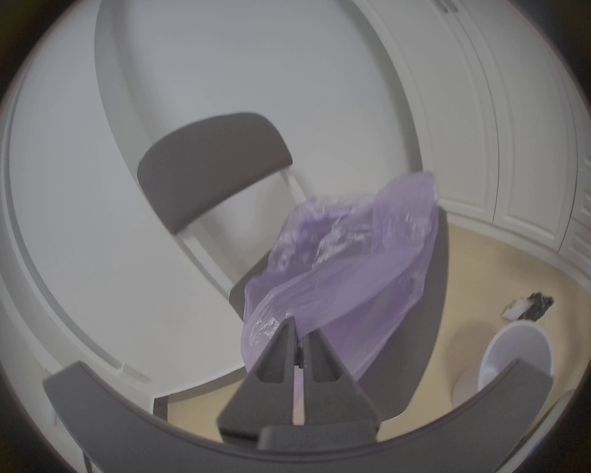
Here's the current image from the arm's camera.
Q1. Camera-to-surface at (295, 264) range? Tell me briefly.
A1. It's 24.4 centimetres away.

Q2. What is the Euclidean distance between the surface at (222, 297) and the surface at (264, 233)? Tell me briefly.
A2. Looks like 34.5 centimetres.

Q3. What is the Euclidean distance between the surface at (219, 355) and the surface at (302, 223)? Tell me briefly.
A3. roughly 55.1 centimetres

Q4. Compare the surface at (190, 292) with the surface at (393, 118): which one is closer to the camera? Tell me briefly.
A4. Pretty sure it's the surface at (190, 292).

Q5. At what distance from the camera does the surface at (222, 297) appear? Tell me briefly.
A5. 39.6 centimetres.

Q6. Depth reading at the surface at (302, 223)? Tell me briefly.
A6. 27.1 centimetres, roughly.

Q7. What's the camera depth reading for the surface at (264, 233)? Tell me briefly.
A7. The camera is 68.2 centimetres from the surface at (264, 233).

